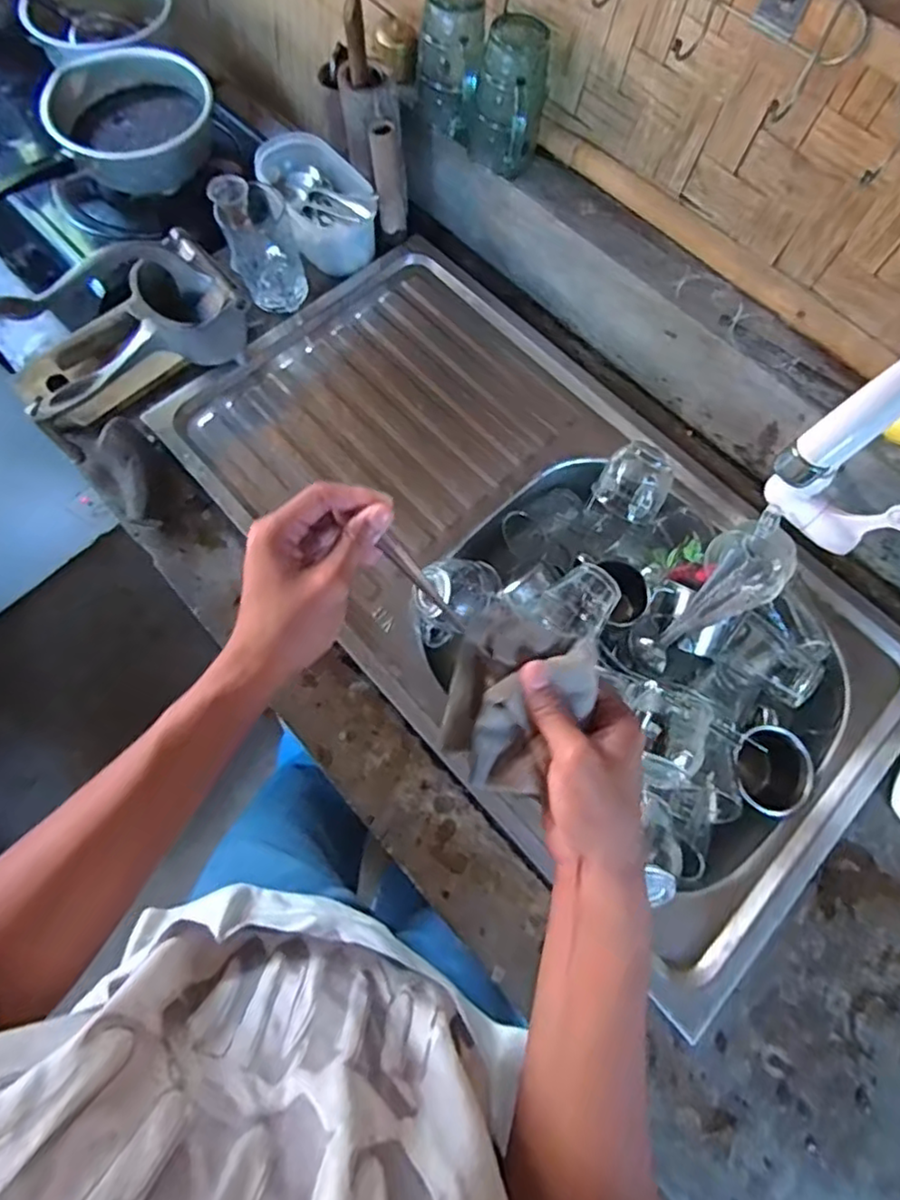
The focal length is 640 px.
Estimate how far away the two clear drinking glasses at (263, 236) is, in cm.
73.1
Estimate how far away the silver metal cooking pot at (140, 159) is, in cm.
83.4
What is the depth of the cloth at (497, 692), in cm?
41.1
